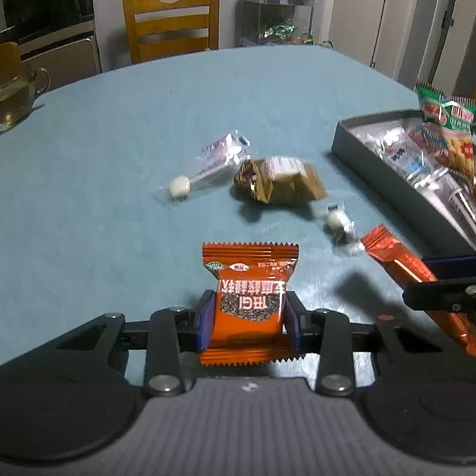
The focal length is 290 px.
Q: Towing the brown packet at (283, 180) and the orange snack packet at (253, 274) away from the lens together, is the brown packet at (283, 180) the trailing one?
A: no
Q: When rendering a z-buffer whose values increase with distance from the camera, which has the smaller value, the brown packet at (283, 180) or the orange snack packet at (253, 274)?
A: the orange snack packet
